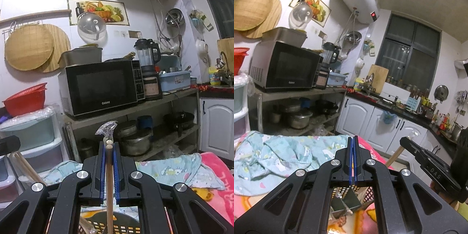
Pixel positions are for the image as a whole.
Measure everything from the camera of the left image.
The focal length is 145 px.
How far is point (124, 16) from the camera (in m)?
1.20
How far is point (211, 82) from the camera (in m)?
1.39
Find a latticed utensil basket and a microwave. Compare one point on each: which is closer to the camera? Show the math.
Latticed utensil basket: at (124, 231), depth ≈ 21.9 cm
Microwave: at (100, 86), depth ≈ 76.4 cm
Comparison: 21.9 < 76.4
Answer: latticed utensil basket
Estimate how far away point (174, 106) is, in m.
1.48
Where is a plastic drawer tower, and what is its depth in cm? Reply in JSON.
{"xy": [32, 142], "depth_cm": 67.5}
